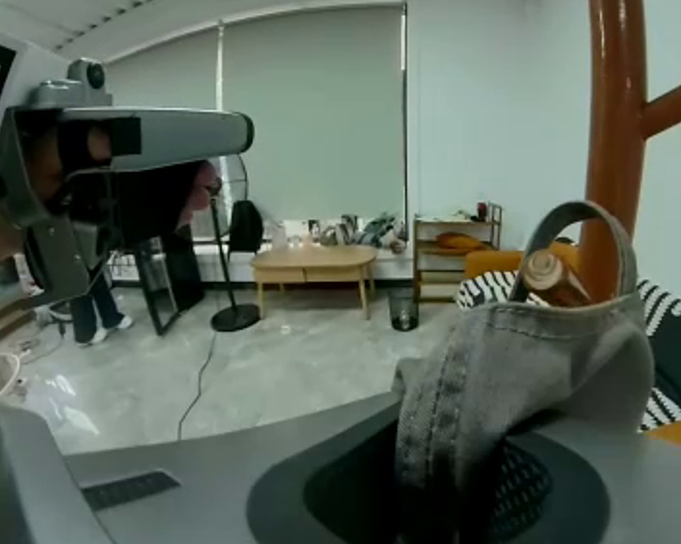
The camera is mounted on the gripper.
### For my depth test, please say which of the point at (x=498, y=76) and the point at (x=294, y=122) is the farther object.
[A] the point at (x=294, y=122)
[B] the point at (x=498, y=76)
A

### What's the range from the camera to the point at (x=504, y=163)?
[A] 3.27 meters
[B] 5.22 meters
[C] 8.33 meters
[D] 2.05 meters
D

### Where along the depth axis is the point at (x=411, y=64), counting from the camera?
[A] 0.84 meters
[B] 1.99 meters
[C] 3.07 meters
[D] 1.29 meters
B

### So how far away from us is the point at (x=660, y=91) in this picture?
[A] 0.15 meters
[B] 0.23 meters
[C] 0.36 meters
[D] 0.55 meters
D

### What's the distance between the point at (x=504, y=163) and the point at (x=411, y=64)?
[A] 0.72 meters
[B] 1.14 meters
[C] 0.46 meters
B

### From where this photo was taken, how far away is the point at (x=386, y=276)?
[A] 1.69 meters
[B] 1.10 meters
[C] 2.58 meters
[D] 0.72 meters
C

